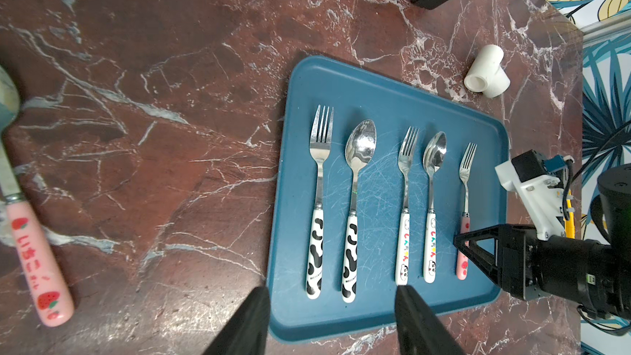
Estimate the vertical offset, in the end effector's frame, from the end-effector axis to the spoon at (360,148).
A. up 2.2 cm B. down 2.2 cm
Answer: B
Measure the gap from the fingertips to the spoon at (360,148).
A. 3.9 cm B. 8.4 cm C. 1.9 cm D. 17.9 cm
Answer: D
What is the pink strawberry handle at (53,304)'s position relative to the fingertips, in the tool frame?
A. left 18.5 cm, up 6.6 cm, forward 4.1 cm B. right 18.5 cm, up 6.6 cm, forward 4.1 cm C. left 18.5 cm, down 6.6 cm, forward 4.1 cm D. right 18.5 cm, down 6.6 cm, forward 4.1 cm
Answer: C
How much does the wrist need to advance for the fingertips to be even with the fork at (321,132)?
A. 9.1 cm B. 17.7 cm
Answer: B
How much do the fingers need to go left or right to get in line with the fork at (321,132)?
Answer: Left 1.1 cm.
